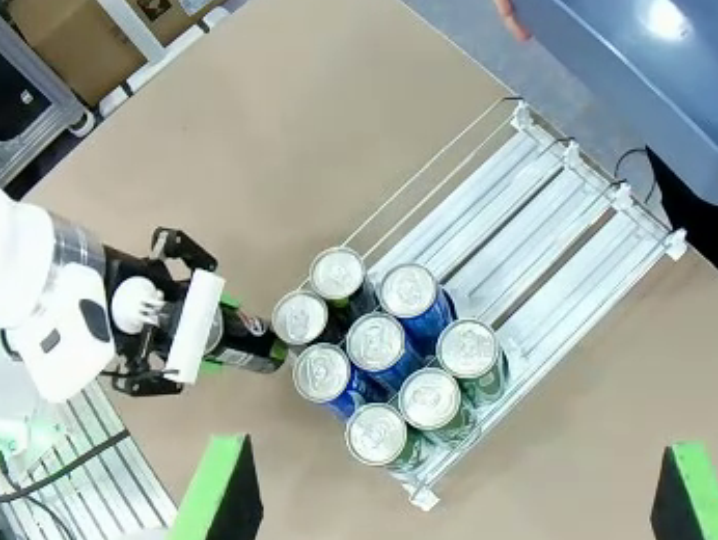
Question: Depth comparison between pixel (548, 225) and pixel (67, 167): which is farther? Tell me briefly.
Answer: The more distant is pixel (67, 167).

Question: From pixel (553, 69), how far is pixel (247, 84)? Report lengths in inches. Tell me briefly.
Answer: Just about 45.0 inches.

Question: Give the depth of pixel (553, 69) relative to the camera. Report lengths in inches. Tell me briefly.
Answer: About 72.8 inches.

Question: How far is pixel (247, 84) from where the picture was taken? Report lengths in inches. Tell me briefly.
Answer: Pixel (247, 84) sits about 37.4 inches away.

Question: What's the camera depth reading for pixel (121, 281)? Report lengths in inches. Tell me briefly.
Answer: Maybe 19.8 inches.

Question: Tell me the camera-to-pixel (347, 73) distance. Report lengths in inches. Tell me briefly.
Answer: Looks like 35.9 inches.

